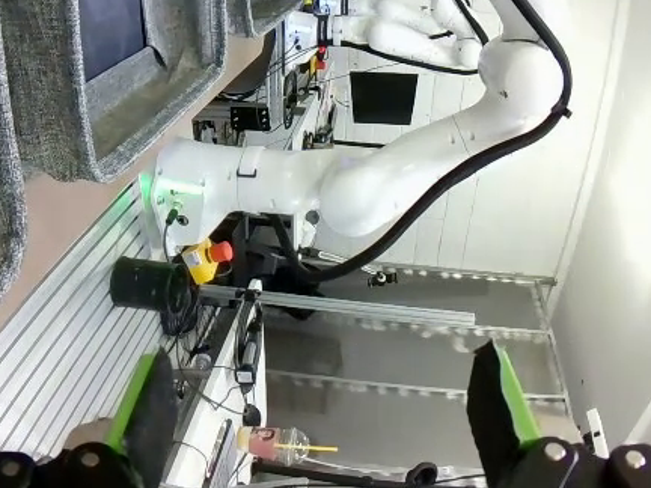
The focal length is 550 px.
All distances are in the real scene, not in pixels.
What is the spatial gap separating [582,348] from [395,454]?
4.700 feet

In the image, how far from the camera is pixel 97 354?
2.449ft

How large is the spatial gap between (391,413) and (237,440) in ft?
6.61

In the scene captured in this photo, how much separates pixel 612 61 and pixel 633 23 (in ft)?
1.09

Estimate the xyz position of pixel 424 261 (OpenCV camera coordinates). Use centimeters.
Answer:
(73.7, 13.2, 402.3)

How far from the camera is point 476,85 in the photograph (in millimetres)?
3293

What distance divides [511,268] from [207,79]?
379.5 centimetres

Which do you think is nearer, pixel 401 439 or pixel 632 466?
pixel 632 466

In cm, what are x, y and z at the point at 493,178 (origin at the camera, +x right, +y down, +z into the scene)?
(116.0, -44.2, 361.8)

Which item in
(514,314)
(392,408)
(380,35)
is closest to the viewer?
(380,35)

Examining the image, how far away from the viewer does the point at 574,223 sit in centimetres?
363.0

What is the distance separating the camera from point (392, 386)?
3229mm

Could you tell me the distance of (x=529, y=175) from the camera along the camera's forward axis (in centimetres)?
356.6

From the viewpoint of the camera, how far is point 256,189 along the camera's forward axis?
2.895 feet

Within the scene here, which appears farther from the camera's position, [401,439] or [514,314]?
[514,314]

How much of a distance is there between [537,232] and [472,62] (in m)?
2.34

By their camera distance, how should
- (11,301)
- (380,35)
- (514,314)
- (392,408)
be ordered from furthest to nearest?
(514,314) → (392,408) → (380,35) → (11,301)

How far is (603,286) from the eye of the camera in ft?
10.04

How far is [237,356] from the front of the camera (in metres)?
1.17

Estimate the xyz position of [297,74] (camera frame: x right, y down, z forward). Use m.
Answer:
(-0.106, -0.668, 2.077)

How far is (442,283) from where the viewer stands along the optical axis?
4.08 meters

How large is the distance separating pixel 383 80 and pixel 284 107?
2.882 feet
